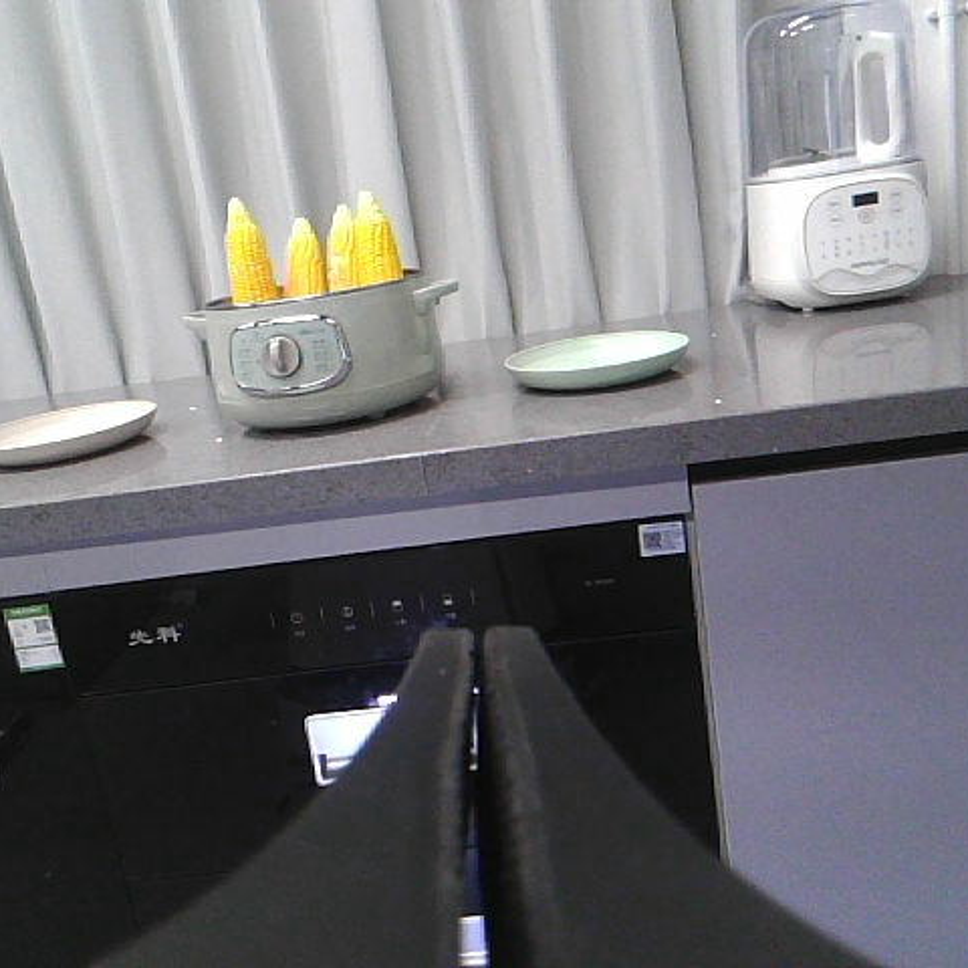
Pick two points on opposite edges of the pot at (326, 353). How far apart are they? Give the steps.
Real span ≈ 23.4 cm
Endpoints: (213, 372), (438, 336)
Apparent span = sqrt((438 - 213)^2 + (372 - 336)^2) = 228 px
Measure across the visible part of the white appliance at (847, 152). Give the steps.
Real span ≈ 22.4 cm
Endpoints: (748, 163), (913, 146)
Apparent span = sqrt((913 - 748)^2 + (163 - 146)^2) = 166 px
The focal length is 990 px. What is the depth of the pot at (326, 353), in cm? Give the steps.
Depth = focal length * real span / apparent span = 990 * 23.4 / 228 = 101.6 cm
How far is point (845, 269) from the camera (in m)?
1.229
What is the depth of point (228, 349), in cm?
99.6
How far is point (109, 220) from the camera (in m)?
1.485
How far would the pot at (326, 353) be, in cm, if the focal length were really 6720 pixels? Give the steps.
Depth = focal length * real span / apparent span = 6720 * 23.4 / 228 = 689.7 cm
